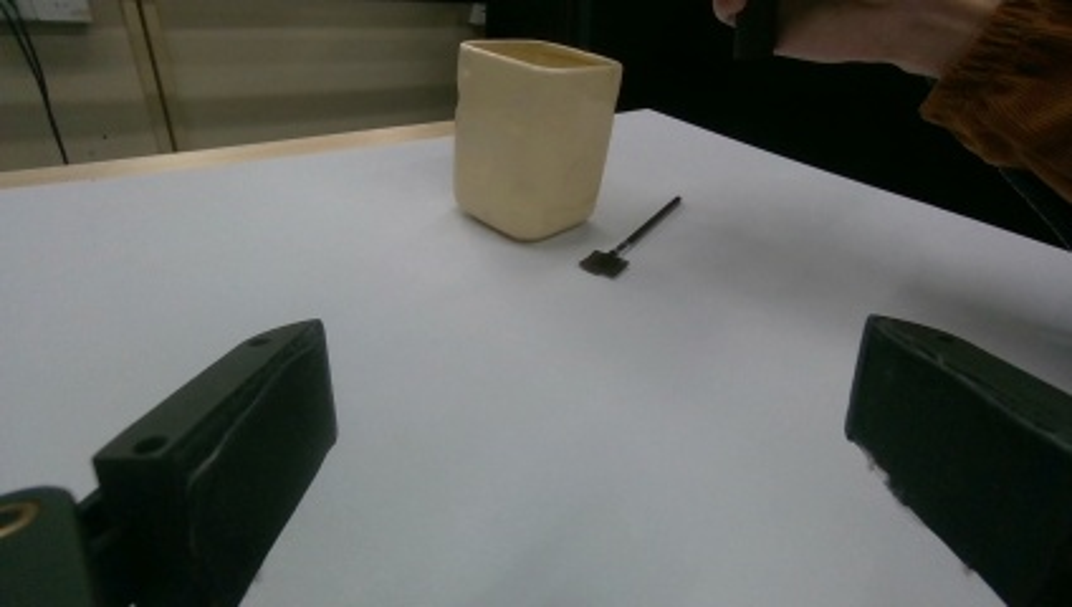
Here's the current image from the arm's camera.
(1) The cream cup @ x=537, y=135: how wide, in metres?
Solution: Just about 0.098m.
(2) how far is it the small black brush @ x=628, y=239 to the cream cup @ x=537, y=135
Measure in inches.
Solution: Estimated: 4.1in.
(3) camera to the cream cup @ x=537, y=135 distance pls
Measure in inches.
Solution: The cream cup @ x=537, y=135 sits about 12.5in away.
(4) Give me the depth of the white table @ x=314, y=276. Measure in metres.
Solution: I'd estimate 0.300m.
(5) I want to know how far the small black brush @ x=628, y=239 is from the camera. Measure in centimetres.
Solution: 38.1cm or so.
